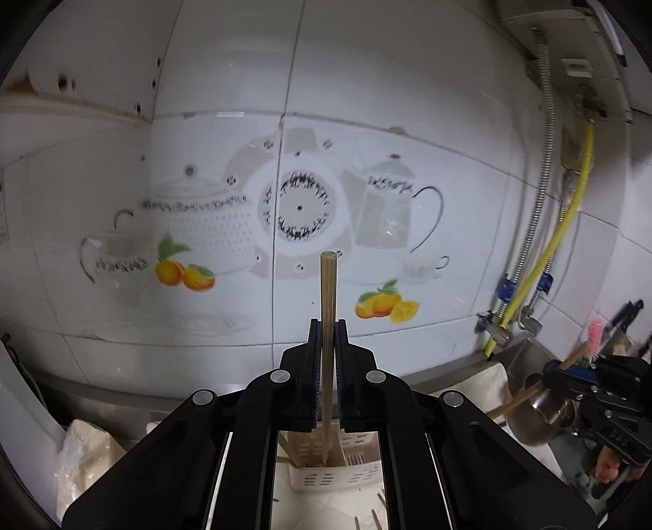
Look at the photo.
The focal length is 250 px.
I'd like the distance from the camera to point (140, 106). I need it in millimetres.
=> 127 mm
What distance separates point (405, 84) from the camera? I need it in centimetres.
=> 20.8 cm
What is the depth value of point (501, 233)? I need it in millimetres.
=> 334 mm
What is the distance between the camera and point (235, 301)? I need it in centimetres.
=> 25.3 cm
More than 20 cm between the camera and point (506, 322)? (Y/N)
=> Y
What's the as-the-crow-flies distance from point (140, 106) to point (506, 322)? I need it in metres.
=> 0.650 m
